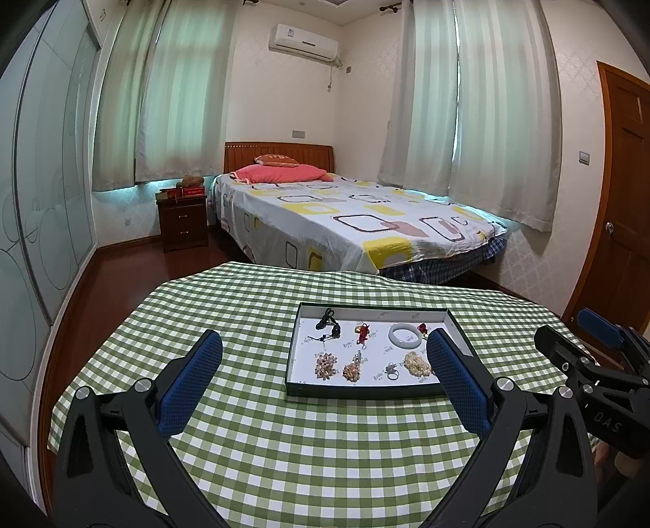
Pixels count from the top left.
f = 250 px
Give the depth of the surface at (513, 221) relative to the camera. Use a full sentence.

Looking through the camera, the surface at (513, 221) is about 1.47 m away.

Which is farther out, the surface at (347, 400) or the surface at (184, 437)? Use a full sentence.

Of the surface at (347, 400) and the surface at (184, 437), the one farther from the camera is the surface at (347, 400).

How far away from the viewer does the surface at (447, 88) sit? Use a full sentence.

From the lens, the surface at (447, 88) is about 1.53 m away.

